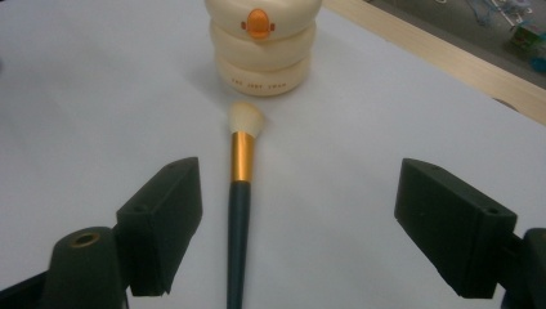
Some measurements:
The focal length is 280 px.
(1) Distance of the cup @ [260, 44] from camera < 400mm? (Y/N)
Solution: Y
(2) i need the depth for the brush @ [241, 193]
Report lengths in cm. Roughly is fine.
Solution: 21
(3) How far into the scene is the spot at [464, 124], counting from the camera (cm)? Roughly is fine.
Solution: 28
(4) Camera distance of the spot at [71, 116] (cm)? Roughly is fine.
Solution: 27
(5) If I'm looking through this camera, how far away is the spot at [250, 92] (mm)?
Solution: 277
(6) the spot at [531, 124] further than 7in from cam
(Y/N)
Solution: Y
